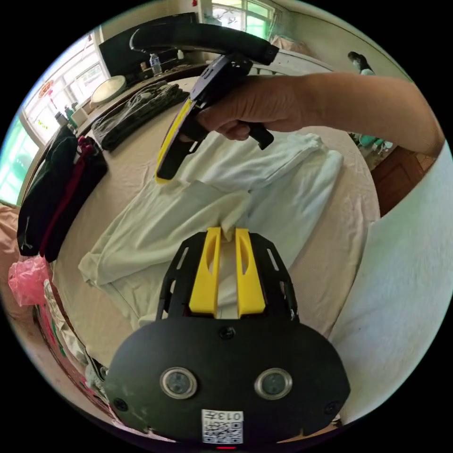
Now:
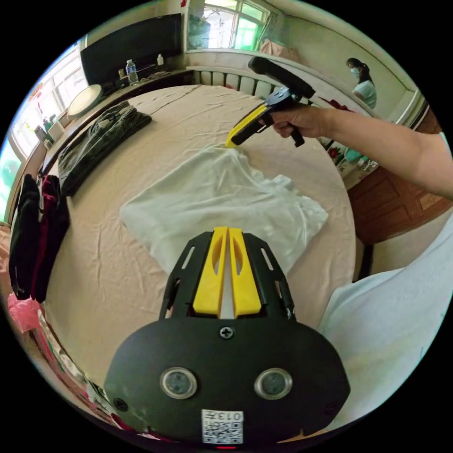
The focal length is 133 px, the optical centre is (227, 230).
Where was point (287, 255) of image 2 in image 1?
[327, 185]
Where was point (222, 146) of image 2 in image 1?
hidden
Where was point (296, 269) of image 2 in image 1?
[335, 200]
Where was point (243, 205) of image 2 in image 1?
[285, 147]
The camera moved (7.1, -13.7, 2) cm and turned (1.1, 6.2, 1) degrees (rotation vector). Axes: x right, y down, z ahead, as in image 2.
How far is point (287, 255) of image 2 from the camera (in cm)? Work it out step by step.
Same point in image 1: (327, 185)
Lens distortion: too large to triangulate
Depth ≈ 22.5 cm
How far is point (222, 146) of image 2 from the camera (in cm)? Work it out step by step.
Same point in image 1: hidden, so can't triangulate
Depth ≈ 28.9 cm
